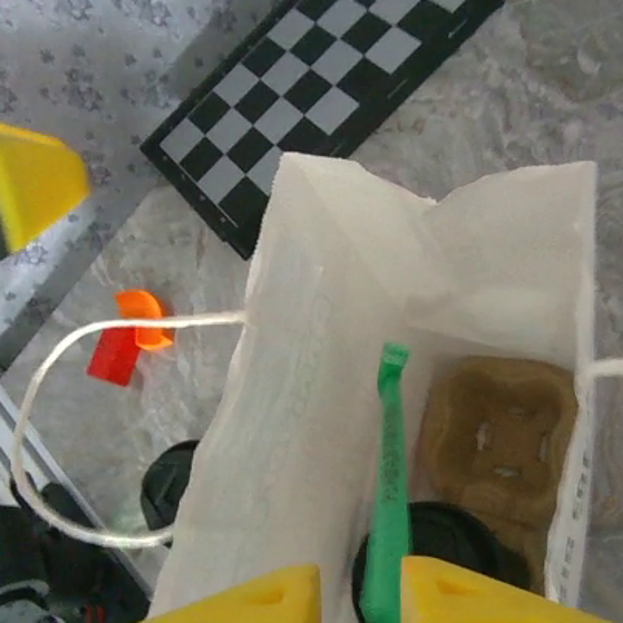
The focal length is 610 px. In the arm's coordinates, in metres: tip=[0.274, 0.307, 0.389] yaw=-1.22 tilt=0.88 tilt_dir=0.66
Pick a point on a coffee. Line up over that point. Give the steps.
Coffee: pixel (452, 534)
Spot straight below the gripper: (547, 595)
Offset right in the picture ≈ -0.035 m
Offset up in the picture ≈ 0.032 m
Picture right, in the arm's axes = (cos(yaw), sin(yaw)) = (cos(-1.22), sin(-1.22)) = (0.344, -0.939)
Picture up, in the arm's axes = (-sin(yaw), cos(yaw)) = (0.939, 0.344)
Move = offset right × picture right + offset up × picture up = -0.035 × (0.344, -0.939) + 0.032 × (0.939, 0.344) = (0.018, 0.044) m
New position = tip + move = (0.274, 0.307) + (0.018, 0.044) = (0.292, 0.351) m
Length of the move = √(0.018² + 0.044²) = 0.048 m
Lined up to begin with (within 0.02 m)? 0.048 ≥ 0.02, so no
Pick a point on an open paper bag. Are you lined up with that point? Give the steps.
Open paper bag: pixel (322, 299)
Spot straight below the gripper: (547, 595)
Offset right in the picture ≈ -0.059 m
Offset up in the picture ≈ 0.119 m
Picture right, in the arm's axes = (cos(yaw), sin(yaw)) = (cos(-1.22), sin(-1.22)) = (0.344, -0.939)
Picture up, in the arm's axes = (-sin(yaw), cos(yaw)) = (0.939, 0.344)
Move = offset right × picture right + offset up × picture up = -0.059 × (0.344, -0.939) + 0.119 × (0.939, 0.344) = (0.091, 0.096) m
New position = tip + move = (0.274, 0.307) + (0.091, 0.096) = (0.365, 0.403) m
Length of the move = √(0.091² + 0.096²) = 0.132 m
Lined up (within 0.02 m)? 0.132 ≥ 0.02, so no
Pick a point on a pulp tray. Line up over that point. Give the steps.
Pulp tray: pixel (500, 438)
Spot straight below the gripper: (547, 595)
Offset right in the picture ≈ -0.018 m
Offset up in the picture ≈ 0.109 m
Picture right, in the arm's axes = (cos(yaw), sin(yaw)) = (cos(-1.22), sin(-1.22)) = (0.344, -0.939)
Picture up, in the arm's axes = (-sin(yaw), cos(yaw)) = (0.939, 0.344)
Move = offset right × picture right + offset up × picture up = -0.018 × (0.344, -0.939) + 0.109 × (0.939, 0.344) = (0.096, 0.054) m
New position = tip + move = (0.274, 0.307) + (0.096, 0.054) = (0.370, 0.361) m
Length of the move = √(0.096² + 0.054²) = 0.110 m
Lined up to begin with (within 0.02 m)? 0.110 ≥ 0.02, so no
